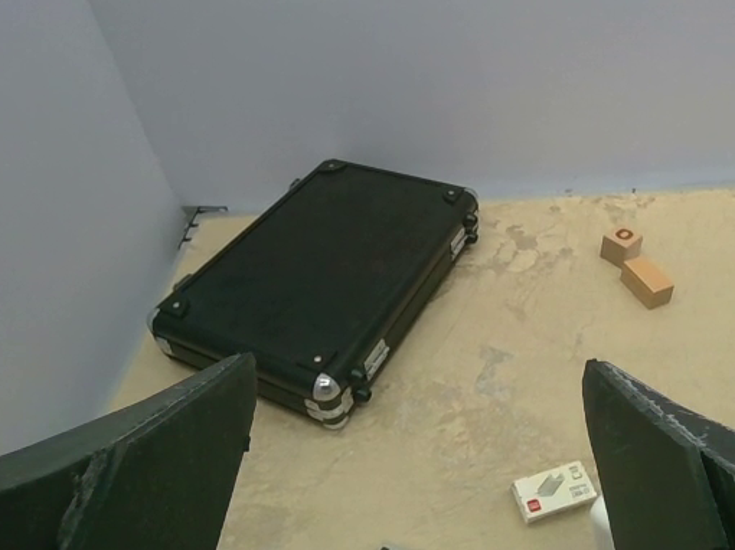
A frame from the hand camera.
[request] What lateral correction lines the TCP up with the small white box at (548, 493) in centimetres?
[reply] right: 8.0
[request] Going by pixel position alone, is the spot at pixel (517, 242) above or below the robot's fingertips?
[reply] above
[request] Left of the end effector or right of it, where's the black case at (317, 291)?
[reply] left
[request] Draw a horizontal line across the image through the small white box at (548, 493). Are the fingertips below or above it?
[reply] above
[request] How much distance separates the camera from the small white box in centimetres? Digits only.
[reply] 40.5
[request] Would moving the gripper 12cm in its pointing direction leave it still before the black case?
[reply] yes
